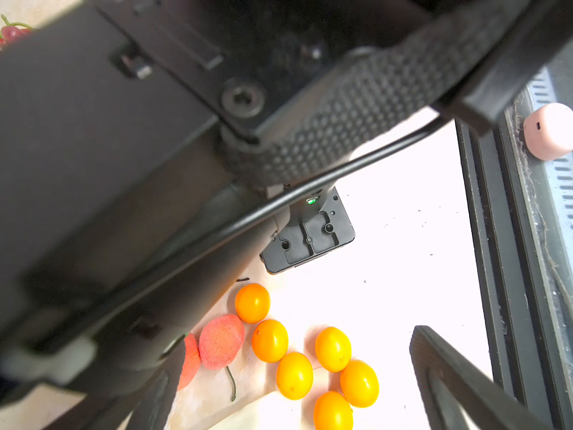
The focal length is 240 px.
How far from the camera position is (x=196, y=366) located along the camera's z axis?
21.6cm

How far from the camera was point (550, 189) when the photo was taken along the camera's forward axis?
26.1 cm

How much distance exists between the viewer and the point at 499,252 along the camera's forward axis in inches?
9.85

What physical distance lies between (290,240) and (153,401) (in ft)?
0.33

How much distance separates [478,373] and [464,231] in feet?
0.79

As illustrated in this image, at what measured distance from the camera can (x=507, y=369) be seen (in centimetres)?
22.5

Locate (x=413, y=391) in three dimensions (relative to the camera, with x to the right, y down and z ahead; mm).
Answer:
(119, 153, 226)

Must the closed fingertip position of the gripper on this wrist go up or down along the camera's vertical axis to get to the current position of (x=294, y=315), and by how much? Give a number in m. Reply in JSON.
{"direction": "down", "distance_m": 0.047}

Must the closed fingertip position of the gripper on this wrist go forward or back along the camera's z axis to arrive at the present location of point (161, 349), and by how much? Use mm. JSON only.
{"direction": "back", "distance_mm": 33}

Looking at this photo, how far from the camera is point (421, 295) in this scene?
24.5 centimetres

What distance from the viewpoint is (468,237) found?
25.7 centimetres

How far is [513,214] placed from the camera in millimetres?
262

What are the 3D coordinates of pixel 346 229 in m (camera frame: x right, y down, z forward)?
(0.042, 0.009, 0.165)

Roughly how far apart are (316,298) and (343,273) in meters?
0.04

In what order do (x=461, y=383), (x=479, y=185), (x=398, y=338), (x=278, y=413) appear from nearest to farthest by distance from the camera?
(x=461, y=383) < (x=278, y=413) < (x=398, y=338) < (x=479, y=185)

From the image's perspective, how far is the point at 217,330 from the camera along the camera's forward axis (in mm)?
211

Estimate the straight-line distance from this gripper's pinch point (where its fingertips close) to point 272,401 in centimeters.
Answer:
16.1

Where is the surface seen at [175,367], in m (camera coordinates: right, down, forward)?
(-0.043, 0.055, 0.097)

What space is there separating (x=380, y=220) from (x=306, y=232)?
0.452ft

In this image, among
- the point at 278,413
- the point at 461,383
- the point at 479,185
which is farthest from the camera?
the point at 479,185

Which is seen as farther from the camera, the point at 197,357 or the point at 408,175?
the point at 408,175

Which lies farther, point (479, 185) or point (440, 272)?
point (479, 185)

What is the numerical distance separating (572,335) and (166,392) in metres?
0.35

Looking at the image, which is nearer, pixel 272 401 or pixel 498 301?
pixel 272 401

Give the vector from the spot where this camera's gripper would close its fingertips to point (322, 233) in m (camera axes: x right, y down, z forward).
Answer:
(0.022, -0.035, 0.068)

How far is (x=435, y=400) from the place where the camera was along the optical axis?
0.264ft

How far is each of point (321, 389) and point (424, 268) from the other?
5.96 inches
